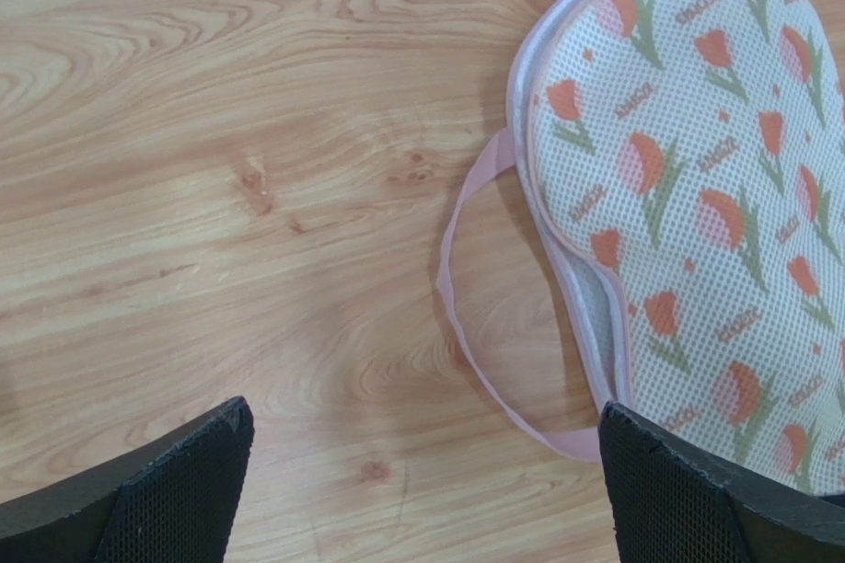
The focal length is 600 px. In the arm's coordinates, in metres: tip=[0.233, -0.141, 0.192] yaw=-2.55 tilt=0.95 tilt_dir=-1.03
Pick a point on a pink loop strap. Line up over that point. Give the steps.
Pink loop strap: pixel (576, 442)
Spot straight below the gripper: (400, 395)
Error right in the picture: about 0.102 m
Error up in the picture: about -0.026 m
Picture right, in the arm's axes = (cos(yaw), sin(yaw)) = (cos(-2.55), sin(-2.55)) = (-0.830, -0.558)
Picture up, in the arm's axes = (-sin(yaw), cos(yaw)) = (0.558, -0.830)
Move = error right * picture right + error up * picture up = 0.102 * (-0.830, -0.558) + (-0.026) * (0.558, -0.830) = (-0.099, -0.035) m
Target = tip + move = (0.233, -0.141) + (-0.099, -0.035) = (0.134, -0.176) m
Distance to move = sqrt((-0.099)^2 + (-0.035)^2) = 0.105 m
Lined up already (within 0.02 m)? 0.105 >= 0.02, so no
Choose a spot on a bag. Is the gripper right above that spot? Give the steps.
Bag: pixel (674, 143)
Spot straight below the gripper: (400, 395)
Error right in the picture: about 0.129 m
Error up in the picture: about 0.124 m
Picture right, in the arm's axes = (cos(yaw), sin(yaw)) = (cos(-2.55), sin(-2.55)) = (-0.830, -0.558)
Picture up, in the arm's axes = (-sin(yaw), cos(yaw)) = (0.558, -0.830)
Move = error right * picture right + error up * picture up = 0.129 * (-0.830, -0.558) + 0.124 * (0.558, -0.830) = (-0.038, -0.175) m
Target = tip + move = (0.233, -0.141) + (-0.038, -0.175) = (0.195, -0.316) m
Distance to move = sqrt((-0.038)^2 + (-0.175)^2) = 0.179 m
Lined up (within 0.02 m)? 0.179 >= 0.02, so no
